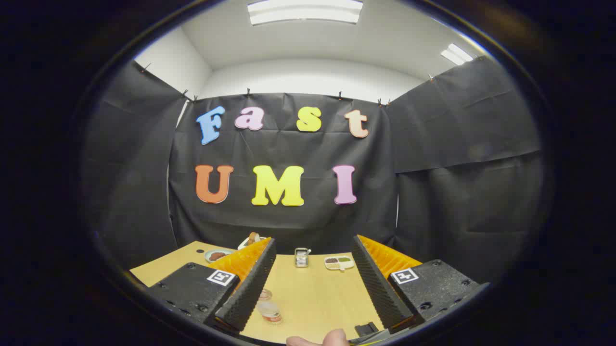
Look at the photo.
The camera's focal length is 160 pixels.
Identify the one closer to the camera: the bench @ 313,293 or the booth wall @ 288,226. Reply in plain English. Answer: Of the bench @ 313,293 and the booth wall @ 288,226, the lower depth value goes to the bench.
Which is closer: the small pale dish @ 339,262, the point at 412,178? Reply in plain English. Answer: Of the small pale dish @ 339,262 and the point at 412,178, the camera is closer to the small pale dish @ 339,262.
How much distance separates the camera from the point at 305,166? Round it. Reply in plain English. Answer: The point at 305,166 appears at a camera distance of 110 cm.
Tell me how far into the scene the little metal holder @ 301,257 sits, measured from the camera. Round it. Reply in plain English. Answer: In camera coordinates, the little metal holder @ 301,257 has a depth of 77 cm.
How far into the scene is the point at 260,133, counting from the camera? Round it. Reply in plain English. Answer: The photo places the point at 260,133 at a depth of 112 cm.
